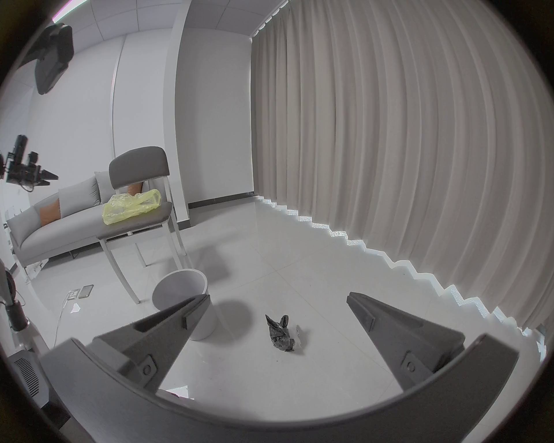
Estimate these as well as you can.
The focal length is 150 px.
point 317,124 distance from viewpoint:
45.4 in
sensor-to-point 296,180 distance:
64.5 in
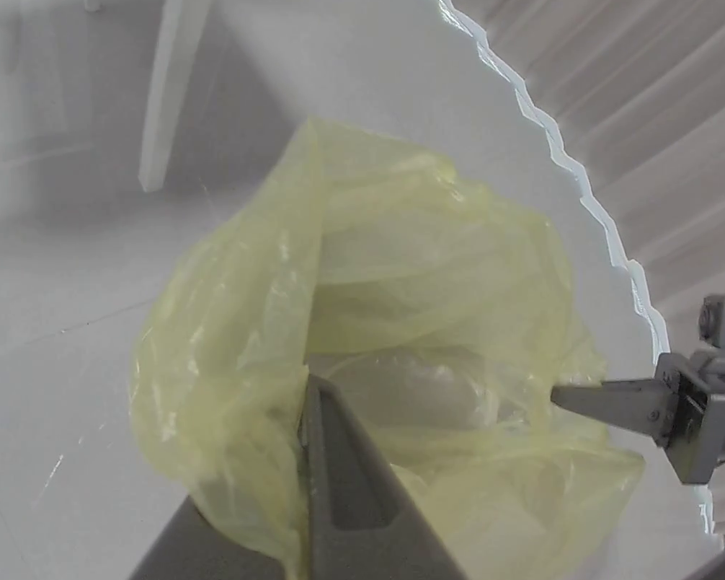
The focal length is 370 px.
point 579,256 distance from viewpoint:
38.6 in
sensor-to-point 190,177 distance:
17.2 in
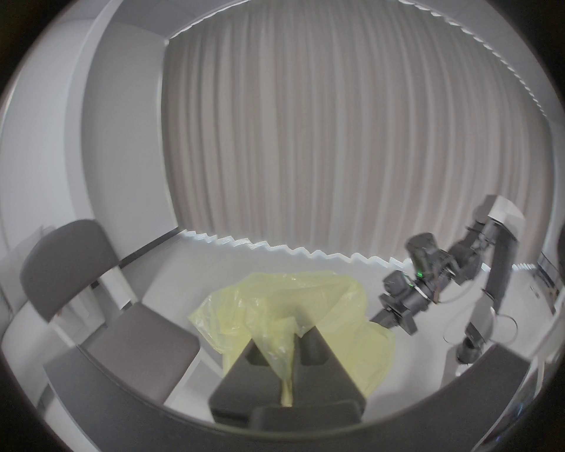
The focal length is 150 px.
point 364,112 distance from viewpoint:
35.0 in
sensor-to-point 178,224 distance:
73.8 in
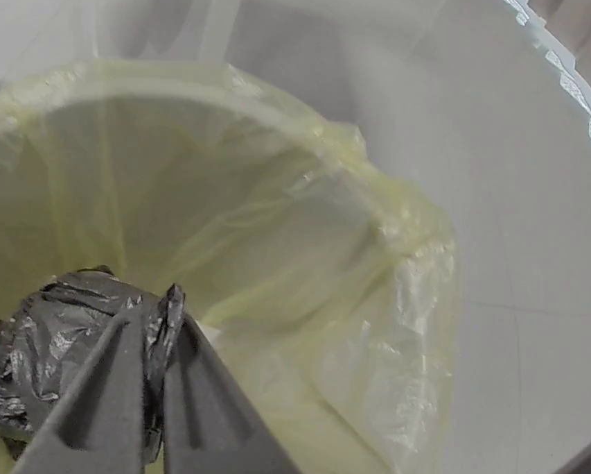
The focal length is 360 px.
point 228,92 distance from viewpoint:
6.6 in
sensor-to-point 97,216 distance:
7.4 in
